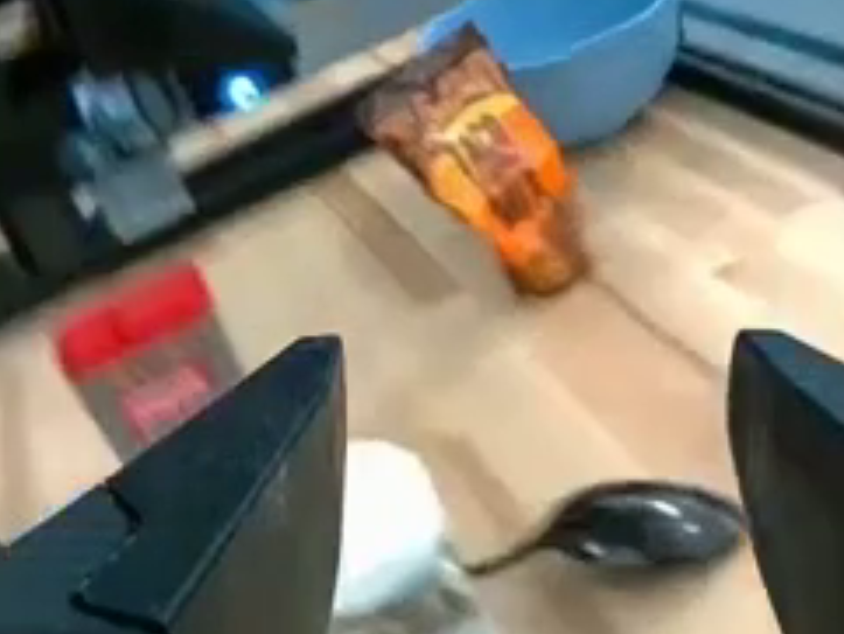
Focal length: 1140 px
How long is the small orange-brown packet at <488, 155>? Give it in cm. My estimate is 11.9 centimetres.
